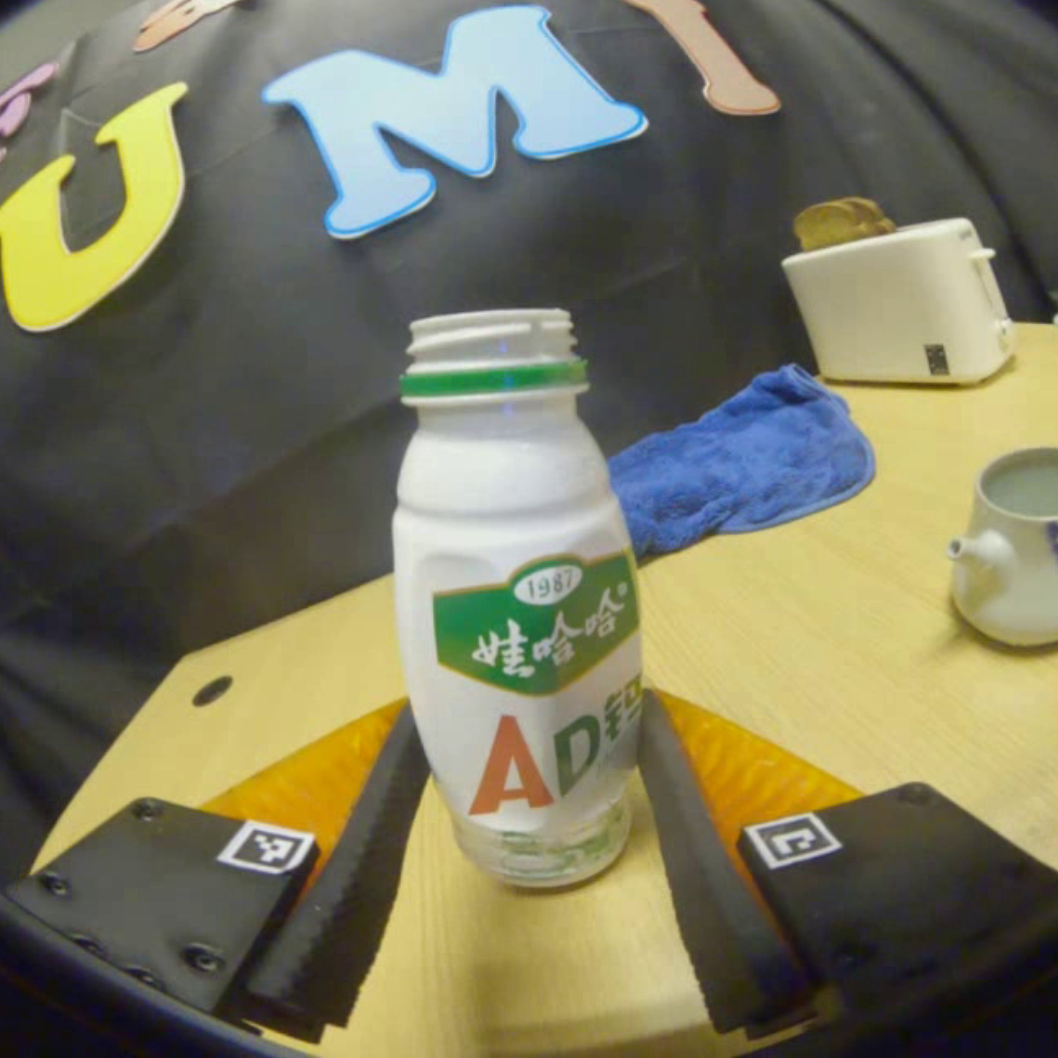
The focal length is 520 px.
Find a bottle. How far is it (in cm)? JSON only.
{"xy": [512, 548], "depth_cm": 8.6}
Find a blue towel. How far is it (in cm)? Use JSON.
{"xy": [767, 458], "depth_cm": 39.6}
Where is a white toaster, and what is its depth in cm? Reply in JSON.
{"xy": [898, 295], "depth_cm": 34.0}
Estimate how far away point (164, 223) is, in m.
0.38
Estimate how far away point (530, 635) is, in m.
0.09
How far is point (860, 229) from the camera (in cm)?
35.3
